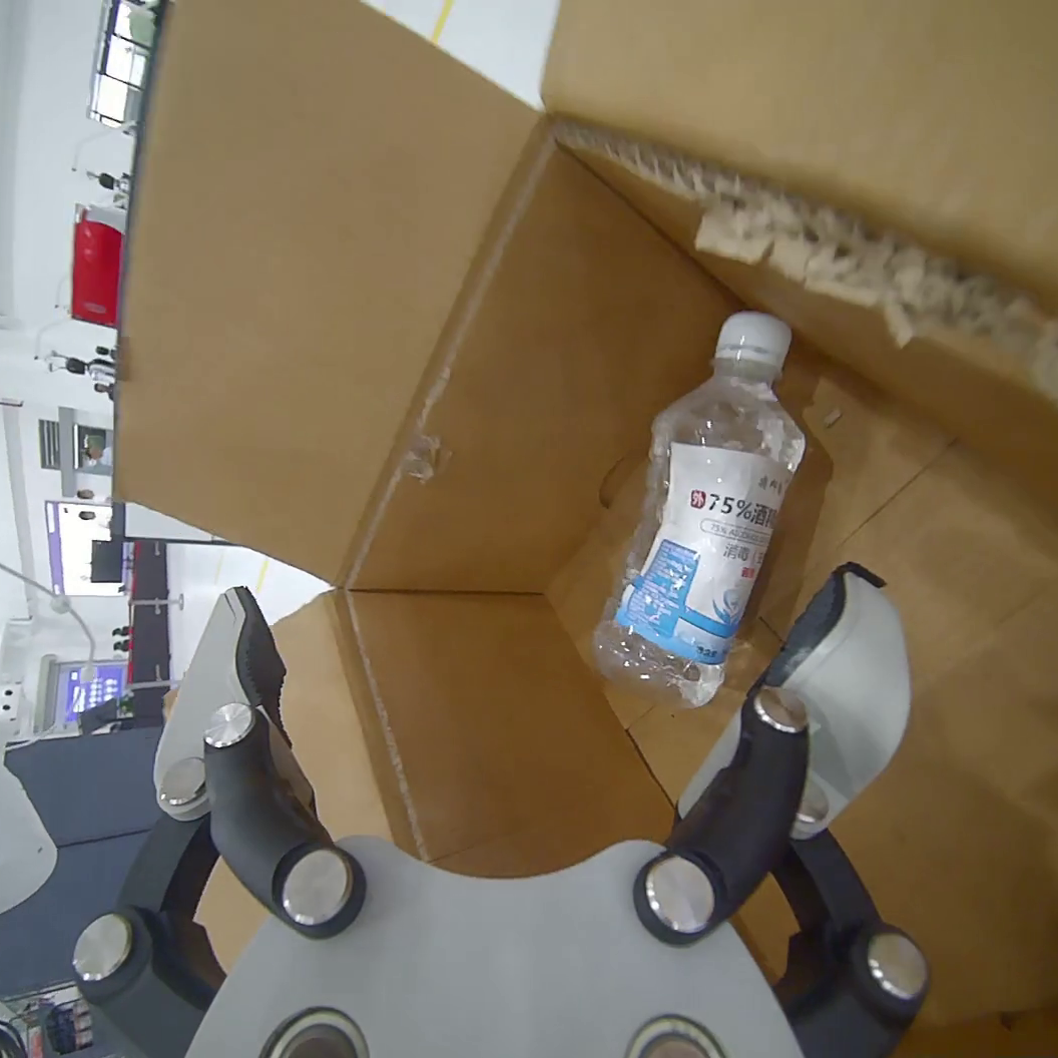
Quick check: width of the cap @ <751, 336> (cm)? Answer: 2.6 cm
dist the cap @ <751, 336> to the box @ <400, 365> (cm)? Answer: 14.2 cm
